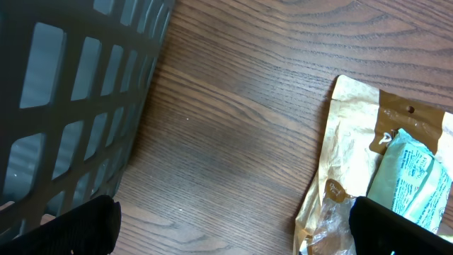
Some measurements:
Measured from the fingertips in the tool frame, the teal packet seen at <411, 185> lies 15.6 cm to the right, 5.5 cm down and 8.0 cm forward.
